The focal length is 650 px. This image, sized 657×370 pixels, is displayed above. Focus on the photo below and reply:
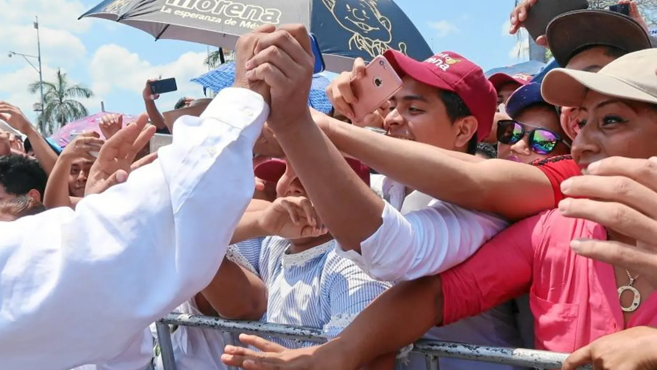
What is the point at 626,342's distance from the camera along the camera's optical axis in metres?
1.44

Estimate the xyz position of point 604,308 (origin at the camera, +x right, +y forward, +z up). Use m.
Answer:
(0.70, 1.64, -0.31)

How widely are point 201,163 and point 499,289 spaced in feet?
3.27

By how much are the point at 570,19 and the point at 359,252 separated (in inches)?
62.5

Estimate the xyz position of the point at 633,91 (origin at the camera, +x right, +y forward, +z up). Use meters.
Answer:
(0.82, 1.75, 0.25)

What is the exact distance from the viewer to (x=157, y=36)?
21.1 feet

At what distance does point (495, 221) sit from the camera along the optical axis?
1957mm

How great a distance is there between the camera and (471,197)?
5.97ft

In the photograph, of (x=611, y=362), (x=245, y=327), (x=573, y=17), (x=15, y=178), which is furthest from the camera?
(x=15, y=178)

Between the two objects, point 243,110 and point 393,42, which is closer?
point 243,110

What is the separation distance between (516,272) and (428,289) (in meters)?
0.25

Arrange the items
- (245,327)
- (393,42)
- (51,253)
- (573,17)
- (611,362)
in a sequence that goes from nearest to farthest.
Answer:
(51,253) → (611,362) → (245,327) → (573,17) → (393,42)

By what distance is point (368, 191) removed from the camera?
1.73 metres

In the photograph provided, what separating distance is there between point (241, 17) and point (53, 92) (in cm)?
5161

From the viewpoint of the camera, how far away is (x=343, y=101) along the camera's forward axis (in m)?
2.05

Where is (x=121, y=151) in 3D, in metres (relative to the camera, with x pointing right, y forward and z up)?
(-0.82, 2.54, 0.13)

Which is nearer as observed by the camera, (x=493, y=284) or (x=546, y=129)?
(x=493, y=284)

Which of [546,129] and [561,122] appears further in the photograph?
[546,129]

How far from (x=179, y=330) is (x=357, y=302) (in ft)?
3.13

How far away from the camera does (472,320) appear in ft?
6.63

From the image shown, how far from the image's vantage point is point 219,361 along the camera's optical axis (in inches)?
101

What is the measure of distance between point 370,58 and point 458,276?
11.2 ft

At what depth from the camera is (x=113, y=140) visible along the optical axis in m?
2.50
